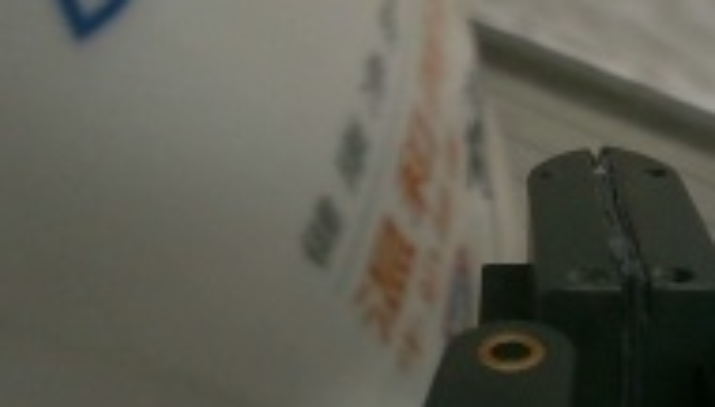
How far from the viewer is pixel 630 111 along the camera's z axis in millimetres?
203

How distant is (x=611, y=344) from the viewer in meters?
0.08

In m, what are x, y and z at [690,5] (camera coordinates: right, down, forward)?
(0.075, -0.045, 0.172)

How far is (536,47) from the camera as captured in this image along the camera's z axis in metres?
0.22

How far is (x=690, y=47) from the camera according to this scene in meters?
0.18

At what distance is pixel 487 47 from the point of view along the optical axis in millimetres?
227

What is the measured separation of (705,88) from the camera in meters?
0.19

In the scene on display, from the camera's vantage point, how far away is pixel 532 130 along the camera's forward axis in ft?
0.69

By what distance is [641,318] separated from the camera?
76mm

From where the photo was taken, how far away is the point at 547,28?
0.21 meters
